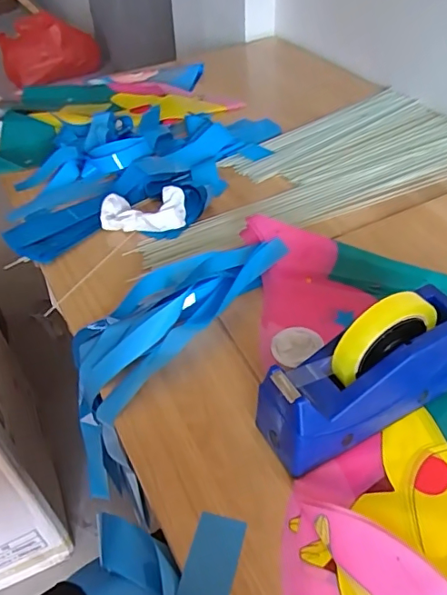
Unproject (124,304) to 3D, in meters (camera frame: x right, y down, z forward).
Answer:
(-0.114, 0.009, 0.597)

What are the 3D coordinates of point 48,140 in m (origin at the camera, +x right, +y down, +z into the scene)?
(-0.310, -0.279, 0.933)

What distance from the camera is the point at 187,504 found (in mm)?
441

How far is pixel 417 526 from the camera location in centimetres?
40.6

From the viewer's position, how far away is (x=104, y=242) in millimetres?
751

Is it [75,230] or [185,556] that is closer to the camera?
[185,556]

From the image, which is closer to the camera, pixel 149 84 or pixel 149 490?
pixel 149 490

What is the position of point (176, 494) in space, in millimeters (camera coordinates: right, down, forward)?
(-42, 177, 448)

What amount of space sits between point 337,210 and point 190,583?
0.552 m

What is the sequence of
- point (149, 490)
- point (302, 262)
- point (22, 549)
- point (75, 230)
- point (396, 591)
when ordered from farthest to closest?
point (22, 549)
point (75, 230)
point (302, 262)
point (149, 490)
point (396, 591)

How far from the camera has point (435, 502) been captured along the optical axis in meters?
0.418

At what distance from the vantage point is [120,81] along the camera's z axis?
3.709ft

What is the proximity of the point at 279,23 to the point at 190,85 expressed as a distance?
533mm

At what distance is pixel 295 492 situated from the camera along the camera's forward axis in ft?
1.410

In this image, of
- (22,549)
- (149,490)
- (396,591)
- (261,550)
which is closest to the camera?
(396,591)

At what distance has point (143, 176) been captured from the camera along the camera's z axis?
811mm

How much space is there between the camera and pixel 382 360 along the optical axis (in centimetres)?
42.5

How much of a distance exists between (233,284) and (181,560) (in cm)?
30.3

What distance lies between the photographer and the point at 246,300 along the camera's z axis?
621mm

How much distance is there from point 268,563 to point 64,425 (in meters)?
0.777

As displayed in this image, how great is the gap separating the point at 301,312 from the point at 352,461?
0.653 ft

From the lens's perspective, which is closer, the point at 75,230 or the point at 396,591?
the point at 396,591

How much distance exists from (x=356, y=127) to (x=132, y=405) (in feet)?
2.295
